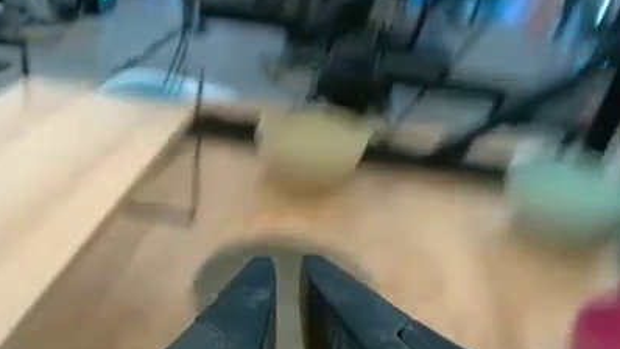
Which of these two is further from the camera: the point at [419, 292], the olive-grey bowl near [212, 278]?
I think the point at [419, 292].
camera to the point at [539, 161] distance pls
Its depth is about 29.2 inches.
How far into the scene is the point at [577, 169], counting from the camera?
I'd estimate 28.9 inches.
For this image, determine the depth of the point at [550, 231].
I'd estimate 25.6 inches.
If I'm looking through this camera, how far away is the point at [391, 289]?
It's roughly 21.7 inches from the lens.
Tell me the distance between the olive-grey bowl near [212, 278] and the point at [606, 284].
Just about 18.6 inches.
How far is the point at [550, 231] located from the point at [391, 289]?
Around 9.1 inches, point to point.
